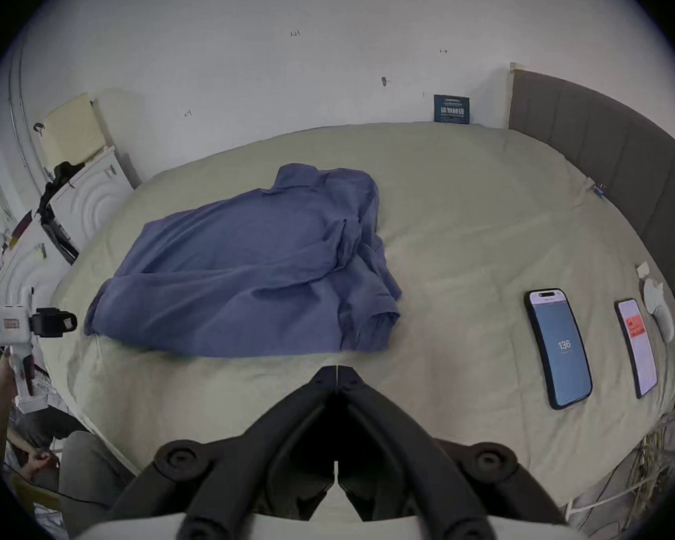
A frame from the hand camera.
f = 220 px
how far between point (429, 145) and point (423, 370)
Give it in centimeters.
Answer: 60.7 cm
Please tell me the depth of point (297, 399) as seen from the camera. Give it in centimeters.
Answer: 7.5 cm
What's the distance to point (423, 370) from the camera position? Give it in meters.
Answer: 0.193 m
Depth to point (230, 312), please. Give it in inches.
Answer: 9.0 in
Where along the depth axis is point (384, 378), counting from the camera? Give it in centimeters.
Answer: 19.5 cm
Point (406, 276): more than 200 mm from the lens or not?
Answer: Yep
